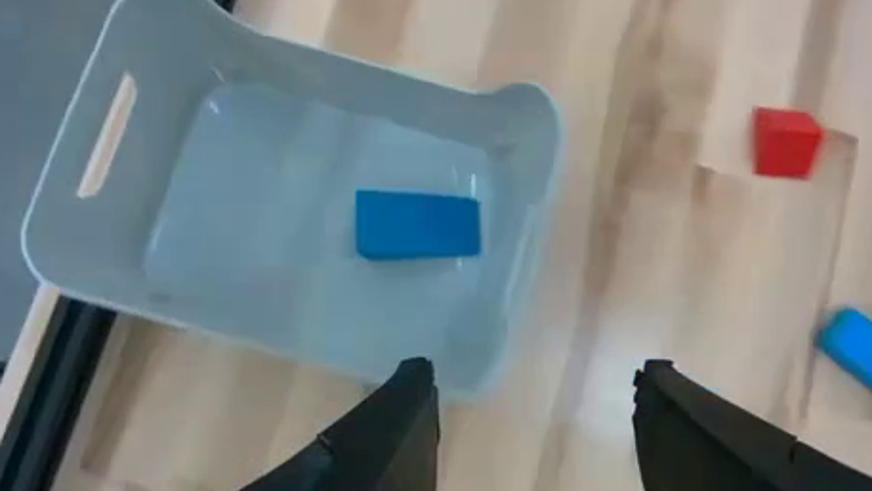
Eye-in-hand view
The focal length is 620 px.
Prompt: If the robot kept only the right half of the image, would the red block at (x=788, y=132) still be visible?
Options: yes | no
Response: yes

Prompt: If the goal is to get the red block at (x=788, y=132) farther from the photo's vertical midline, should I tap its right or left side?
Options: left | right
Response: left

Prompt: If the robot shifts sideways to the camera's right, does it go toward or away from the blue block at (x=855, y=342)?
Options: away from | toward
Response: toward

